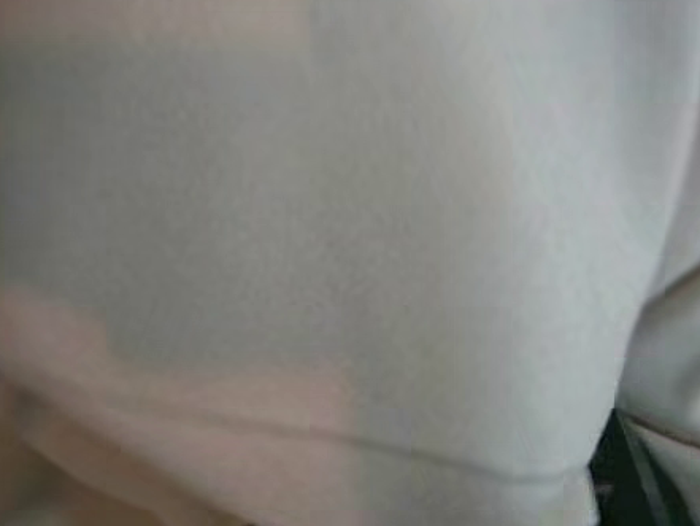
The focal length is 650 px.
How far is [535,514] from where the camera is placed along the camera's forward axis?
0.198 ft

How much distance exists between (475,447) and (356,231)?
23 millimetres

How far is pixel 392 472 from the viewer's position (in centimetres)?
5.9

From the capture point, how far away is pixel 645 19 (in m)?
0.064

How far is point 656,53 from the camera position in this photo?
0.215 feet

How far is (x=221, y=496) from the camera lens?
6.1 cm

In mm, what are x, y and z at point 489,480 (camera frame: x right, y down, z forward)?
(13, 20, 59)

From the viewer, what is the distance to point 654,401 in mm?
84

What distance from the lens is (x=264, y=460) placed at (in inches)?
2.38

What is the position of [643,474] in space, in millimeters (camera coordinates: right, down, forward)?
(30, 22, 63)

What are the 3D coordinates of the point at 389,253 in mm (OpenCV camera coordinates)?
(4, -1, 58)

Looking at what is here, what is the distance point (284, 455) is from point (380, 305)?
0.054 feet

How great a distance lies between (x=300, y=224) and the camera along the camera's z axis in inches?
2.32

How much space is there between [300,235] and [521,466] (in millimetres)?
30

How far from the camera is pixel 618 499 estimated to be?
6.2 centimetres

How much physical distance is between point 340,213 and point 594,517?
39 mm
